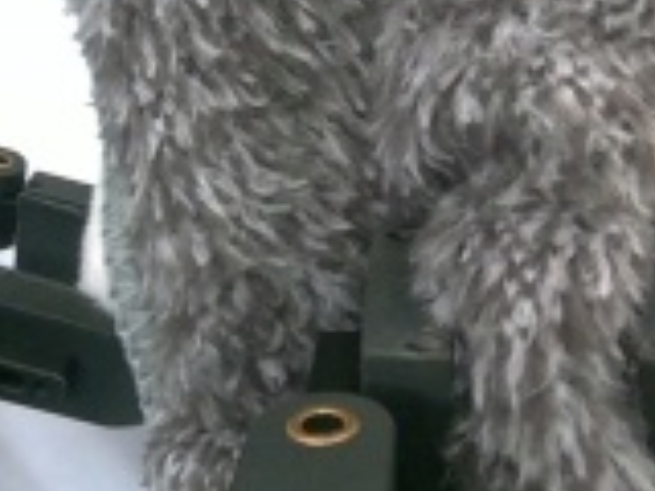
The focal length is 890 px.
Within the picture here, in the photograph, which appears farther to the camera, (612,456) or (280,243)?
(280,243)

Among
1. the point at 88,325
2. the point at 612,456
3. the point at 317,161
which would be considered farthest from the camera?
the point at 88,325

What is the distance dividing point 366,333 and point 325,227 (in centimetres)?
2.0

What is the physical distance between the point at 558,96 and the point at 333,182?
2.7 cm

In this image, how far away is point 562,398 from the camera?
2.87 inches

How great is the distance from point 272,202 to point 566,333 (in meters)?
0.037

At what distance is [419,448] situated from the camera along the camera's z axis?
7.8 centimetres

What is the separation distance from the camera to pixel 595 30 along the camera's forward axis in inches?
3.25

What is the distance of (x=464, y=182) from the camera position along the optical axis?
0.284 feet

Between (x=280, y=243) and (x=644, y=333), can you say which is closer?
(x=644, y=333)

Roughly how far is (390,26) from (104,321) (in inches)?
3.43

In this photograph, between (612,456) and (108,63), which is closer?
(612,456)

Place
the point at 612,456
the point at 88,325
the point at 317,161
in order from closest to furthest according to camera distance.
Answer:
the point at 612,456
the point at 317,161
the point at 88,325

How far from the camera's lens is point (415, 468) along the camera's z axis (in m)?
0.078

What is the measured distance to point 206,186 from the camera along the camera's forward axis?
0.098m

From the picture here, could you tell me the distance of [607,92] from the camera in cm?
8.0

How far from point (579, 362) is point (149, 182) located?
0.050 metres

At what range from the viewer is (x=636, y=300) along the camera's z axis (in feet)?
0.254

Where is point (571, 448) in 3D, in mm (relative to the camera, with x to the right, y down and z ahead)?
(20, 17, 72)

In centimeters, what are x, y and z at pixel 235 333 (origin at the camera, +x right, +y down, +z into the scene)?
(-1.0, 1.0, 9.9)

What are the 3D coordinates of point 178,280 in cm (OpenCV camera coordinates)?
(-1.6, 0.4, 9.9)

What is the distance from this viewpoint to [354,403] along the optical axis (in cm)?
7.5
